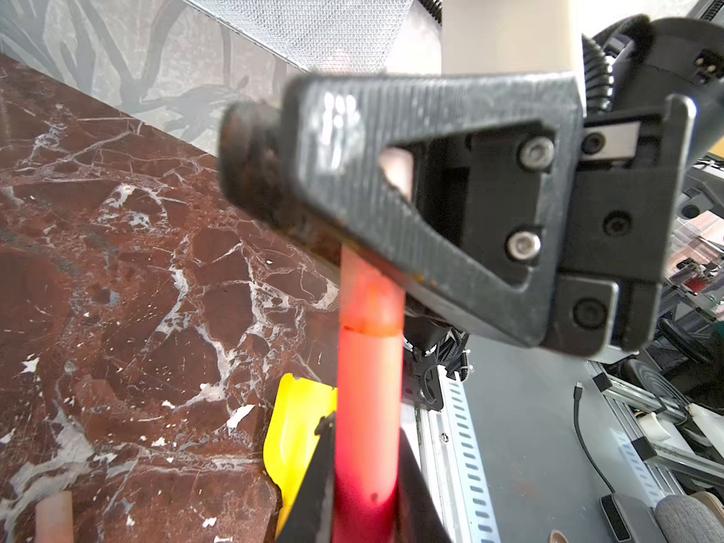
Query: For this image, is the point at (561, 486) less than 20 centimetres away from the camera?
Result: No.
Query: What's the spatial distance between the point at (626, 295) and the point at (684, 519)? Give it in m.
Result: Somewhere around 0.564 metres.
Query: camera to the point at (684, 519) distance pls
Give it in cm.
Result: It's 40.0 centimetres away.
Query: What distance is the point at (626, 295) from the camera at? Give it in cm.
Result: Its depth is about 8.1 centimetres.
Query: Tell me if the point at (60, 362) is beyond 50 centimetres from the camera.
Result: No.
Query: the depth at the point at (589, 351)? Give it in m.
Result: About 0.078 metres.
